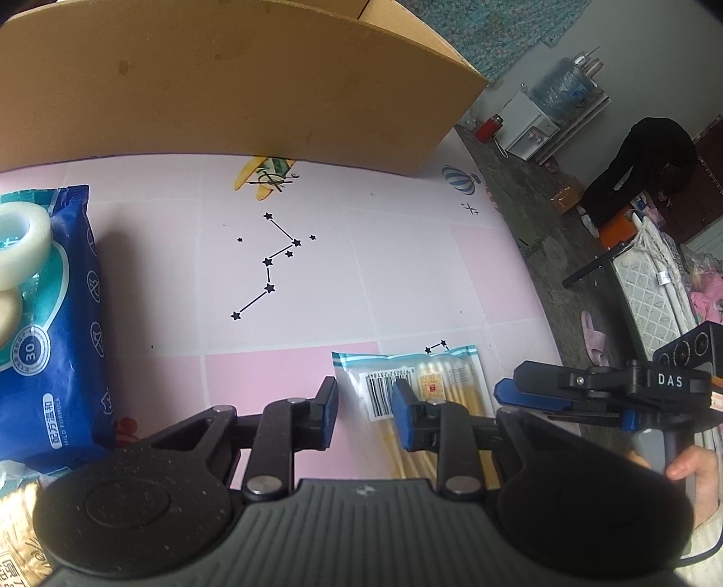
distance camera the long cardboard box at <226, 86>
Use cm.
~16.8 cm
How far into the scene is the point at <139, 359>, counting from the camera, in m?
~0.143 m
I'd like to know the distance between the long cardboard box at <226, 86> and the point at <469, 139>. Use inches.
~67.7 in
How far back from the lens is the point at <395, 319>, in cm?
~22.5 cm
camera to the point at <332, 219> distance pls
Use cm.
~24.1 cm
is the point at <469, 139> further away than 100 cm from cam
yes
